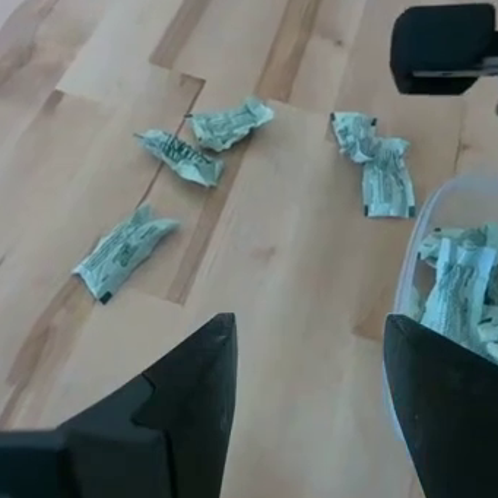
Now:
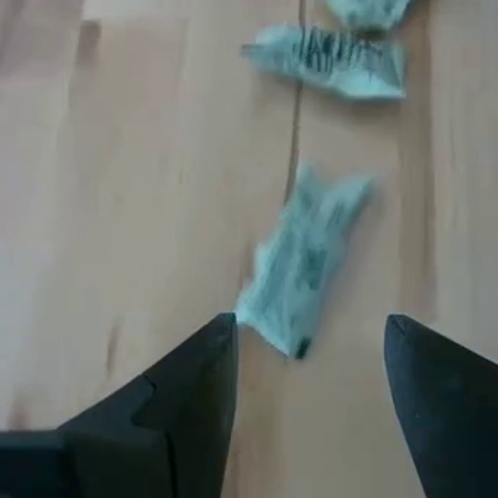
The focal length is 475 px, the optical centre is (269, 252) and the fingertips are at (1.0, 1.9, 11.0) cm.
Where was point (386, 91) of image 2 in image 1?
[200, 180]
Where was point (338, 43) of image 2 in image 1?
[186, 149]
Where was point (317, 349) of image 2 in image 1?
[115, 301]
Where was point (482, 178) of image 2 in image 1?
[238, 241]
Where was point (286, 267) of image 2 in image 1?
[111, 250]
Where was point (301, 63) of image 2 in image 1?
[163, 152]
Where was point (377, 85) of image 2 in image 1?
[197, 176]
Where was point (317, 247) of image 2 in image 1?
[132, 245]
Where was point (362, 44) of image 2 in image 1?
[200, 154]
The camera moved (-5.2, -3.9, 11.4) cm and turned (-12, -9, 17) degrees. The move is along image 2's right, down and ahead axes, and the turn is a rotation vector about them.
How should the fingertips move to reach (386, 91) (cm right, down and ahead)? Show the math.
Match in image 1: (200, 180)
Lens distortion: small
With the camera's turn undone = (200, 180) rotated by (12, 9, -17) degrees = (239, 90)
Disparity in x = 239 - 386 = -147 px
Pixels from centre = 239 - 269 = -30 px
Depth = (focal length * move right - pixels from centre * move ahead) / disparity = (475 * (-5.2) - (-30) * 11.4) / (-147) = (-2470 - (-342)) / (-147) = -2128 / (-147) = 14.5 cm
Right of the camera = (x - centre x) * depth / focal length = (386 - 269) * 14.5 / 475 = 3.6 cm
Down from the camera = (y - centre y) * depth / focal length = (91 - 252) * 14.5 / 475 = -4.9 cm
Offset = (right, down, depth) - fingertips = (3.6, -4.9, 14.5) - (1.0, 1.9, 11.0) = (2.6, -6.8, 3.5) cm
Between the fingers? no
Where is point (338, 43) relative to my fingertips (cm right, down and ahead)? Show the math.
Match in image 1: (186, 149)
Lens distortion: small
With the camera's turn undone = (186, 149) rotated by (12, 9, -17) degrees = (215, 63)
Disparity in x = 215 - 338 = -123 px
Pixels from centre = 215 - 269 = -54 px
Depth = (focal length * move right - pixels from centre * move ahead) / disparity = (475 * (-5.2) - (-54) * 11.4) / (-123) = (-2470 - (-615.6)) / (-123) = -1854.4 / (-123) = 15.1 cm
Right of the camera = (x - centre x) * depth / focal length = (338 - 269) * 15.1 / 475 = 2.2 cm
Down from the camera = (y - centre y) * depth / focal length = (43 - 252) * 15.1 / 475 = -6.6 cm
Offset = (right, down, depth) - fingertips = (2.2, -6.6, 15.1) - (1.0, 1.9, 11.0) = (1.2, -8.5, 4.1) cm
Between the fingers? no
